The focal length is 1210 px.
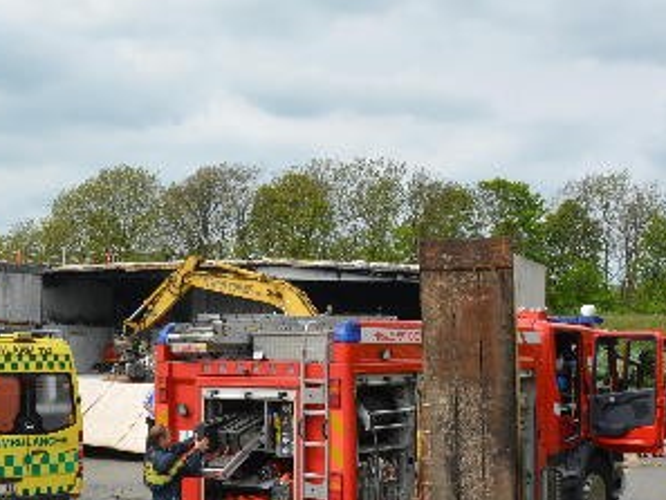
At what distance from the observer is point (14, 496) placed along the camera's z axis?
14.2m

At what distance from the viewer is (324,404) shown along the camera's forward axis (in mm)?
11010

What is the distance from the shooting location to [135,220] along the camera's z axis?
7026cm

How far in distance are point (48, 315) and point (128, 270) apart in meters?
4.89

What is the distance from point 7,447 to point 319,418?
4968 millimetres

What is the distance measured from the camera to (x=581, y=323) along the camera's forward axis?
16.6 metres

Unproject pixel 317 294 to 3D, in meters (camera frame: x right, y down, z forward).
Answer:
(-0.69, 1.87, 50.46)

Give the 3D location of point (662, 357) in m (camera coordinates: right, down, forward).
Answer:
(4.48, 1.49, 17.20)

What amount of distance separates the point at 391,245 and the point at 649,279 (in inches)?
763

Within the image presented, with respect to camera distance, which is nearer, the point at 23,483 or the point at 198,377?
the point at 198,377

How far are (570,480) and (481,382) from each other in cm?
835

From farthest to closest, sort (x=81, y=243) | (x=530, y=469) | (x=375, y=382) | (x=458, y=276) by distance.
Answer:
1. (x=81, y=243)
2. (x=530, y=469)
3. (x=375, y=382)
4. (x=458, y=276)

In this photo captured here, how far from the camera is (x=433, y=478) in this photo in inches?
282

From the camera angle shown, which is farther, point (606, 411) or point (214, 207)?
point (214, 207)

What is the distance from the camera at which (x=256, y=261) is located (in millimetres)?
44690

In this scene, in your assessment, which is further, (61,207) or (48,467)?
(61,207)

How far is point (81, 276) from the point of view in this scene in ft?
167

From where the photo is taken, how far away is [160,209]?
2786 inches

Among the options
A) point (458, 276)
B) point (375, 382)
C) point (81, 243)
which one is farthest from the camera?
point (81, 243)

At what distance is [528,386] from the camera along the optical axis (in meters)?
14.1

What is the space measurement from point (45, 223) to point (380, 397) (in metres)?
62.8

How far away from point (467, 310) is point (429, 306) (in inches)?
8.7

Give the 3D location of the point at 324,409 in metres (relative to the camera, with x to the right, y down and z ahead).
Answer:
(-0.09, 1.45, 11.01)
